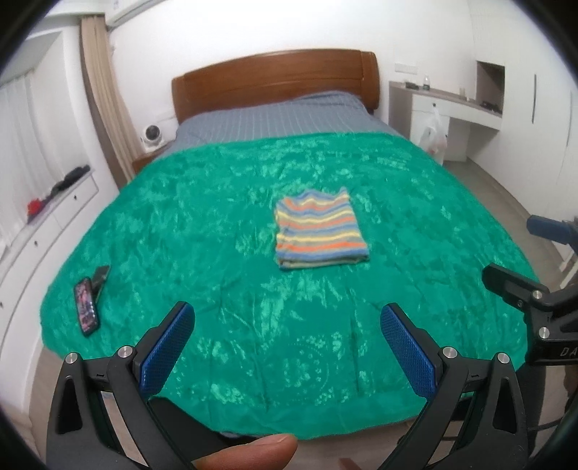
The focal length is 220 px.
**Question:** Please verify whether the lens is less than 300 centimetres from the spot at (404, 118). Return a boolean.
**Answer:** true

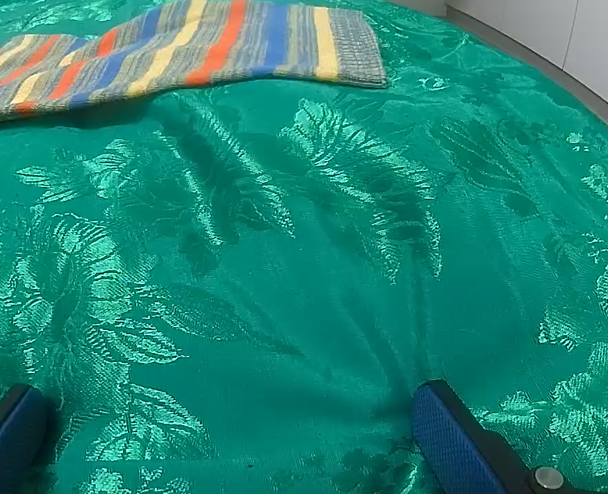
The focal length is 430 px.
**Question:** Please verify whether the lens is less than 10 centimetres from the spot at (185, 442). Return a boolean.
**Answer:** true

